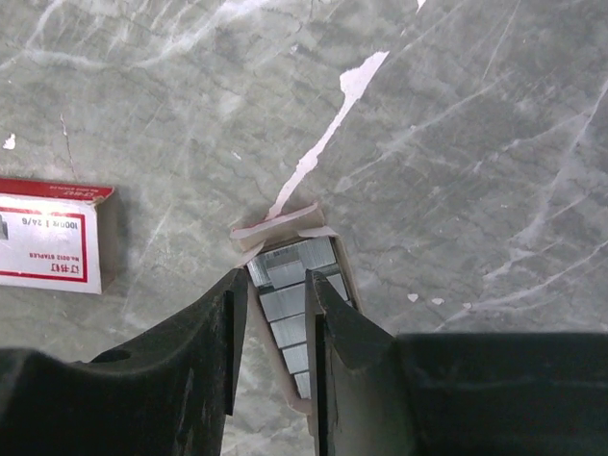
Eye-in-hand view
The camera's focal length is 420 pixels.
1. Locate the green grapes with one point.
Not visible.
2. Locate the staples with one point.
column 292, row 303
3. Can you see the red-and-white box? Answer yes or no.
Yes.
